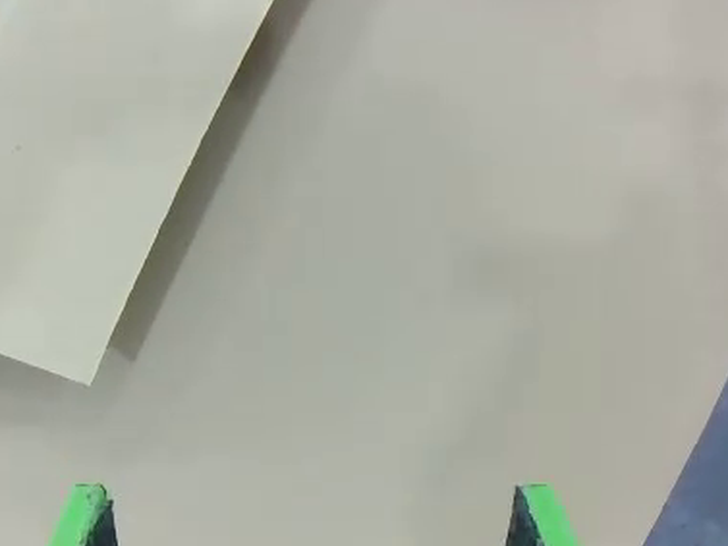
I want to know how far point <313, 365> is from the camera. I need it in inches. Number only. 15.4
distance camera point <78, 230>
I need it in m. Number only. 0.331
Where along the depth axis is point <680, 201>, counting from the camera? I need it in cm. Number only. 40.3
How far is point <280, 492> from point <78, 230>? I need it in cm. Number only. 18.7
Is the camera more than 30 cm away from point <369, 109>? yes
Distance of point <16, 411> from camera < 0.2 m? no
